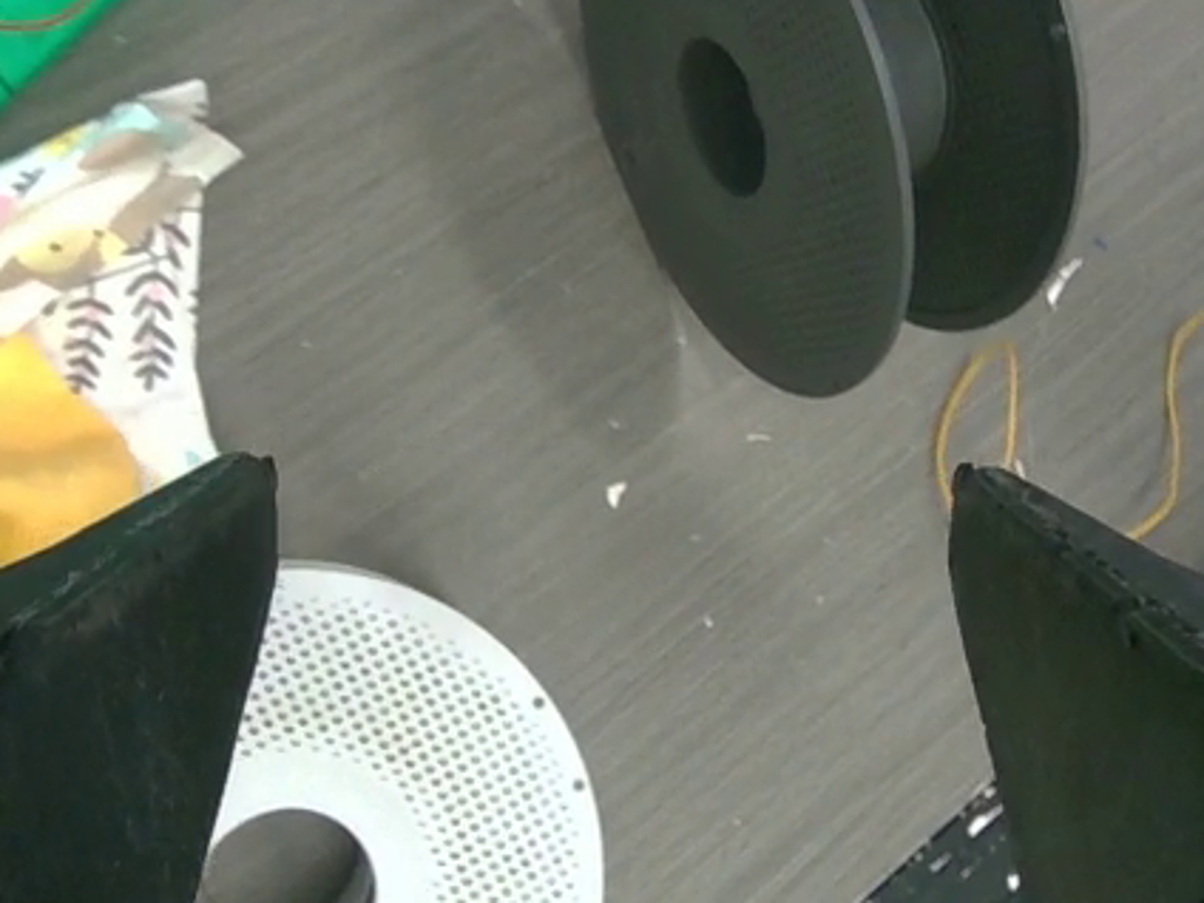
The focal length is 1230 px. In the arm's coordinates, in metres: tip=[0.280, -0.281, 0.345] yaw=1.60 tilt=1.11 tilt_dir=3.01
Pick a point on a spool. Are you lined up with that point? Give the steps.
Spool: pixel (836, 83)
Going straight down, the gripper lands at: (361, 561)
Gap right in the image ≈ 0.106 m
Gap up in the image ≈ 0.124 m
Image right, in the arm's axes = (cos(yaw), sin(yaw)) = (cos(1.60), sin(1.60)) = (-0.029, 1.000)
Image up, in the arm's axes = (-sin(yaw), cos(yaw)) = (-1.000, -0.029)
Move = gap right × image right + gap up × image up = 0.106 × (-0.029, 1.000) + 0.124 × (-1.000, -0.029) = (-0.127, 0.102) m
New position = tip + move = (0.280, -0.281) + (-0.127, 0.102) = (0.153, -0.179) m
Length of the move = √((-0.127)² + 0.102²) = 0.163 m
Lined up (within 0.02 m)? 0.163 ≥ 0.02, so no
